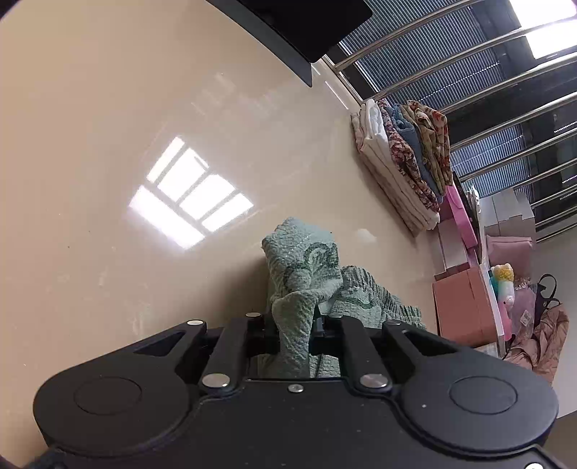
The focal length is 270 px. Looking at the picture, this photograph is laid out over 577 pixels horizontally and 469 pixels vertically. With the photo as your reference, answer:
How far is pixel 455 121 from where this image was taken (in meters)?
0.708

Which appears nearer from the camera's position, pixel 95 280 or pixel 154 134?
pixel 95 280

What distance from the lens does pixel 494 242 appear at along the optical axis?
65.3 centimetres

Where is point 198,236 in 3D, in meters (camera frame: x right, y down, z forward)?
(-0.059, 0.000, 0.159)

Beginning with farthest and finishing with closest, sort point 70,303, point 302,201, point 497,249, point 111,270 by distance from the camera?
point 497,249
point 302,201
point 111,270
point 70,303

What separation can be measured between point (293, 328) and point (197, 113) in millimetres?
180

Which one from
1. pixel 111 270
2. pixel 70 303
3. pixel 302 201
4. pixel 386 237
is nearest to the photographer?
pixel 70 303

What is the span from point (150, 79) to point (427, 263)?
0.667m

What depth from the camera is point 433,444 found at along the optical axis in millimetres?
36

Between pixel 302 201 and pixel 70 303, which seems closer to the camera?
pixel 70 303

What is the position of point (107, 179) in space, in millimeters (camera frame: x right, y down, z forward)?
(-103, -32, 120)

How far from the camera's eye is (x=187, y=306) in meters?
0.137

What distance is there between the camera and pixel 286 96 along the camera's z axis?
33.1 centimetres

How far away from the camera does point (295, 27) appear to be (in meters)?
0.415

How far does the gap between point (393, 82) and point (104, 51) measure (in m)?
0.736

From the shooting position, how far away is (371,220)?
0.396 meters

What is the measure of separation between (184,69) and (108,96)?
0.090m

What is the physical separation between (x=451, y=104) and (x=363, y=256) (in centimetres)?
62.4

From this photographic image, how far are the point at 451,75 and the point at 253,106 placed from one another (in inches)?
27.48

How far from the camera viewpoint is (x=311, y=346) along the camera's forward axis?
102 mm

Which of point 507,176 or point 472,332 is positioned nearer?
point 472,332

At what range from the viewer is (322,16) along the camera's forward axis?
0.405 m

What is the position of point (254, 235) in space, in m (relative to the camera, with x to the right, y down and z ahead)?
(-0.030, -0.001, 0.197)
